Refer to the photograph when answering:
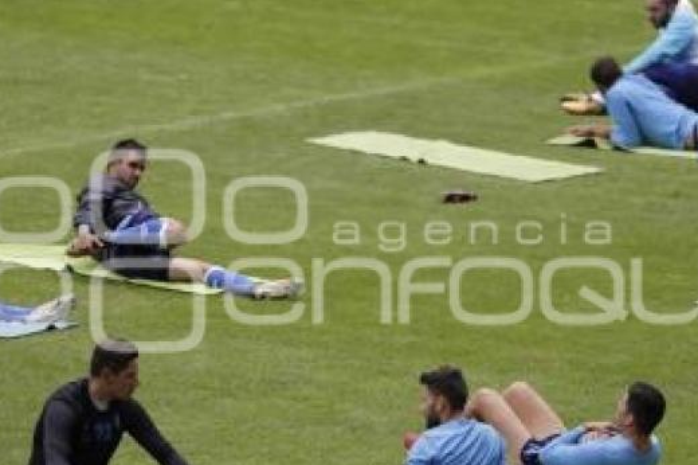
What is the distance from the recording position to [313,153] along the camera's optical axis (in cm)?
3155

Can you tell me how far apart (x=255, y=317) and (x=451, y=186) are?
18.6 ft

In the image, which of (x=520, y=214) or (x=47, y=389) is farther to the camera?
(x=520, y=214)

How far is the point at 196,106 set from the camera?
3380cm

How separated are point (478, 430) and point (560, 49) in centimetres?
2059

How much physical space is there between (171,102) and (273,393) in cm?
1196

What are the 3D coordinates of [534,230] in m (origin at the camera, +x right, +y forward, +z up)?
(1.77, 28.24, 0.02)

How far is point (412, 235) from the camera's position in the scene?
27919 millimetres

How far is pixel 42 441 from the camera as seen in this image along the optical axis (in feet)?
60.5

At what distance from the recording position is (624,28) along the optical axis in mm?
39151

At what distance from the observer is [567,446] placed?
19.4 m

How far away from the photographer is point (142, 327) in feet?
80.1

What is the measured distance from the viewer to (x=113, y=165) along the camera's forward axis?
26079mm

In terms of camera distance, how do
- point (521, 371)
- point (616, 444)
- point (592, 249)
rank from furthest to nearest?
point (592, 249) > point (521, 371) > point (616, 444)

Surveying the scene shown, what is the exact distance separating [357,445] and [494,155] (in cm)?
1110

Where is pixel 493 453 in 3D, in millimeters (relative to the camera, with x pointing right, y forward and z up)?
(863, 17707, -1321)

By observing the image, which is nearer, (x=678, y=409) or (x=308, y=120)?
(x=678, y=409)

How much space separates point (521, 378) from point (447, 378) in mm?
5381

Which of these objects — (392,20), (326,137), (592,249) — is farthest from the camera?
(392,20)

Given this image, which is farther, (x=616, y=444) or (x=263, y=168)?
(x=263, y=168)

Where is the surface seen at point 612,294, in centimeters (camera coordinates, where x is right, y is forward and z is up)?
(230, 2584, -54)

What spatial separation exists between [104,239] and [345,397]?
449 centimetres

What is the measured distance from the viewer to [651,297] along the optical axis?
25717 millimetres
